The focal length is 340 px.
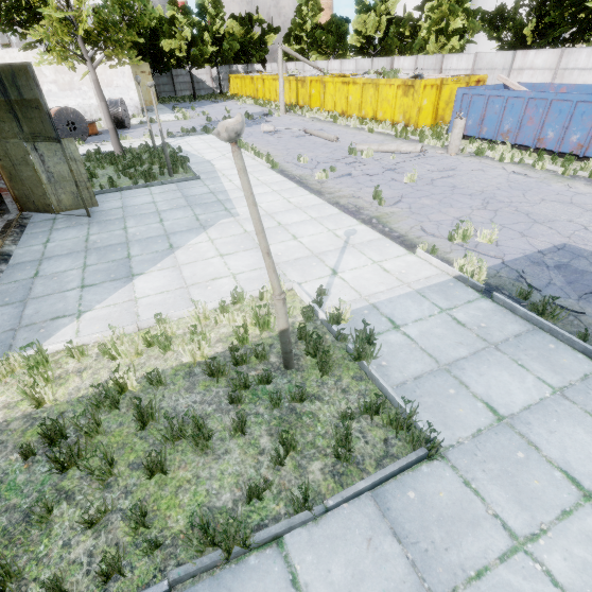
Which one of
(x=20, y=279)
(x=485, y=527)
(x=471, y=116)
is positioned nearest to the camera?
(x=485, y=527)

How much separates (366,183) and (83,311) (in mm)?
10050

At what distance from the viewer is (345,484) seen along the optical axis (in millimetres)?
3607

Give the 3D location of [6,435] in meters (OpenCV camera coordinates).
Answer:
(-3.65, 1.76, 4.18)

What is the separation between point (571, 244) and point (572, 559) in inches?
286

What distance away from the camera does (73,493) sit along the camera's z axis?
3.57 metres

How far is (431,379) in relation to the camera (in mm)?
4781

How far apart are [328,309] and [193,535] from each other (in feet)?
13.2

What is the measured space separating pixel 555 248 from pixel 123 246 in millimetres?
10370

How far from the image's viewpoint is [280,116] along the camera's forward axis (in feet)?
95.3

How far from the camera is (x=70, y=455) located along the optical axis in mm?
3746

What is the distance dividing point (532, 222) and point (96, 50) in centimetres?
1862

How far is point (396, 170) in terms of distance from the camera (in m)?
13.6

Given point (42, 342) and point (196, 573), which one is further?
point (42, 342)

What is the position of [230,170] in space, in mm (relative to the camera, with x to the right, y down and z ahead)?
(-2835, -5428, 14690)

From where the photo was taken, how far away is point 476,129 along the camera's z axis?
57.0 feet

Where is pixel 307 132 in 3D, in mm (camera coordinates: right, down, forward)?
(667, -10188, 21293)

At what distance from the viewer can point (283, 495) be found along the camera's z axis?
352 cm

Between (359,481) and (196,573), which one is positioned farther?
(359,481)

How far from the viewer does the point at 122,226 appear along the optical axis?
979 centimetres

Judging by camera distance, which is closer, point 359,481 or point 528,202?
point 359,481

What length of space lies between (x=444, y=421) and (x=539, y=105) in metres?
16.4

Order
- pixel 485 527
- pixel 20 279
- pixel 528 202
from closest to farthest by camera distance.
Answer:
pixel 485 527 < pixel 20 279 < pixel 528 202
